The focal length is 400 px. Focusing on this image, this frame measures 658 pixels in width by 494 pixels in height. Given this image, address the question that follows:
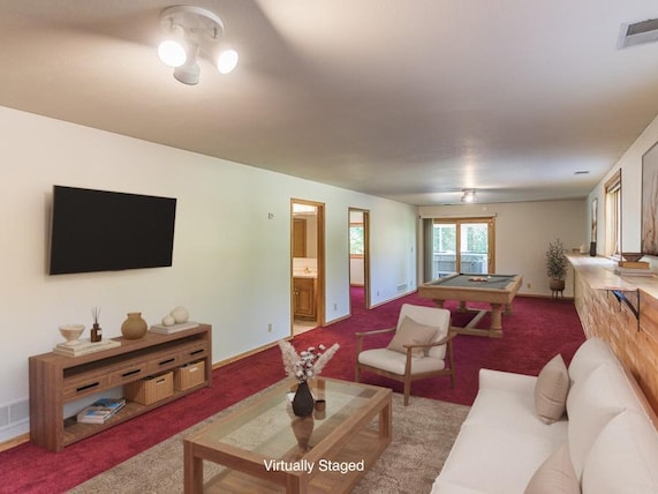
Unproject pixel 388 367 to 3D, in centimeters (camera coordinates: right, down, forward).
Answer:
(54, 110, 370)

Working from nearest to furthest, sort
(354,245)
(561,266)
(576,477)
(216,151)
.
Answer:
(576,477) → (216,151) → (561,266) → (354,245)

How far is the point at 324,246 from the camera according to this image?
674 cm

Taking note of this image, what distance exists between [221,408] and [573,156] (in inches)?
177

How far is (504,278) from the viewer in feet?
24.9

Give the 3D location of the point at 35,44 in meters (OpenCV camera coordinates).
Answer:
(-1.41, -0.97, 1.87)

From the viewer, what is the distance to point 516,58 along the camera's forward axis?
2.08 m

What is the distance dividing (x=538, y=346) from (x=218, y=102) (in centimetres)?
511

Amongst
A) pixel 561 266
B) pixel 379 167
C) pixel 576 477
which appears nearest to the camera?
pixel 576 477

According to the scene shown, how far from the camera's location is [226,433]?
2.23m

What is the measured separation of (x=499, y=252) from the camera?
10334mm

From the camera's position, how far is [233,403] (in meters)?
3.61

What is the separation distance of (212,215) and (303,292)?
3.09 meters

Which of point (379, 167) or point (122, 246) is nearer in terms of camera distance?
point (122, 246)

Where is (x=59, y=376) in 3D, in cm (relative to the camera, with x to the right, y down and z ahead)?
(-189, 91, 275)

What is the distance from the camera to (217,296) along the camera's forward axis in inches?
183

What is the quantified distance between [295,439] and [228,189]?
322 cm

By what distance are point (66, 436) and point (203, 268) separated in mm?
2029

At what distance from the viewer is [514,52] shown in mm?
2011

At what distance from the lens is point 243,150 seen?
4.18 m

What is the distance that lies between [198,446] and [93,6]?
207cm

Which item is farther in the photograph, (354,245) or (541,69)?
(354,245)

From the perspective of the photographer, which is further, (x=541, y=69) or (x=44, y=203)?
(x=44, y=203)
